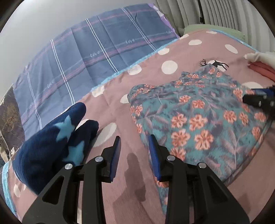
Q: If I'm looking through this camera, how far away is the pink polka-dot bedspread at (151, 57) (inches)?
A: approx. 19.7 in
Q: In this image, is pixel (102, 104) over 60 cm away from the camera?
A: no
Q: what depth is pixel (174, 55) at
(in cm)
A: approx. 41.3 cm
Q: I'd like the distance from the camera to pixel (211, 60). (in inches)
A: approx. 11.2 in
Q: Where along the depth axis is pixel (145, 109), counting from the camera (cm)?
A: approx. 15.8 cm
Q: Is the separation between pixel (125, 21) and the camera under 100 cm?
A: yes
